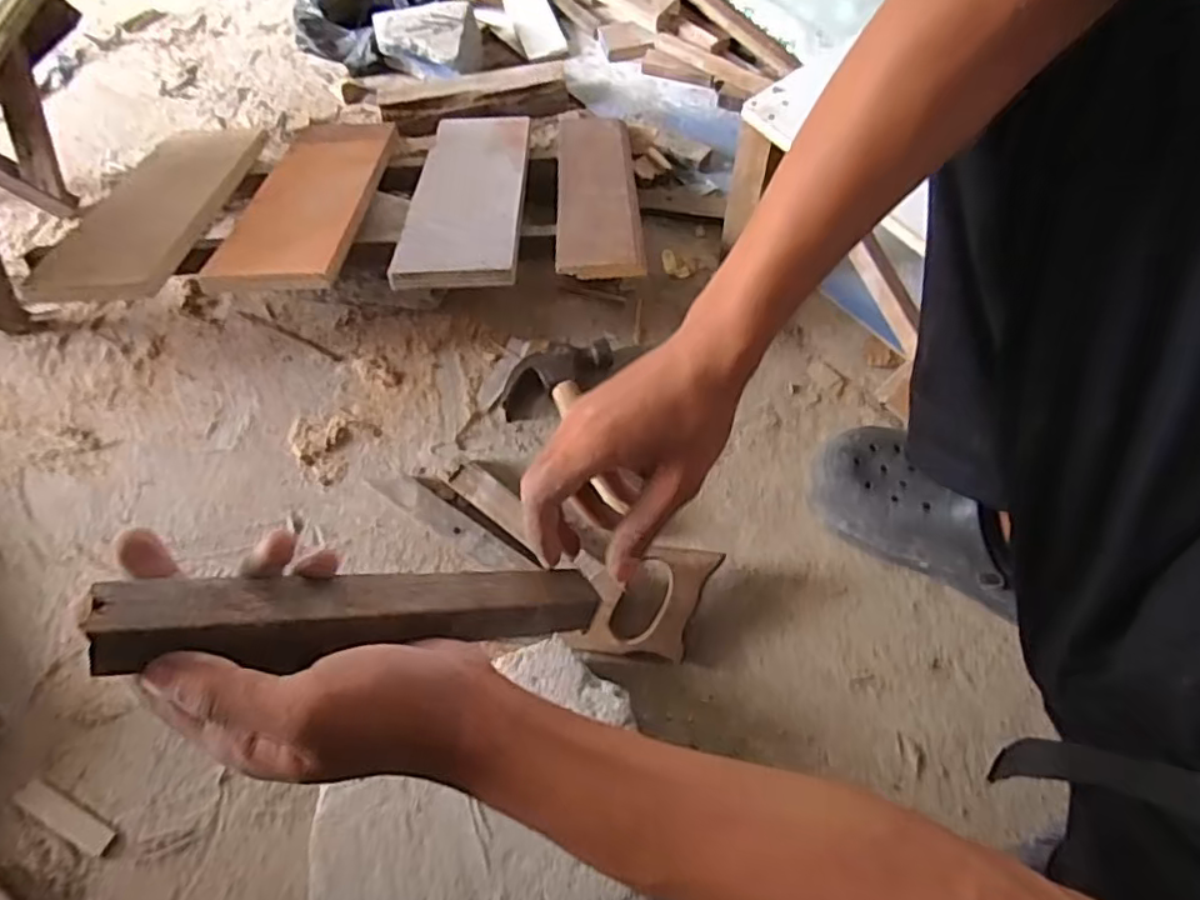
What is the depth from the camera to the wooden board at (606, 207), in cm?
80.9
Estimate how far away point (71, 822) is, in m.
0.576
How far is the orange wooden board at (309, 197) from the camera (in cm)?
77.8
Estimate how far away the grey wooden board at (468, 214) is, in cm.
77.3
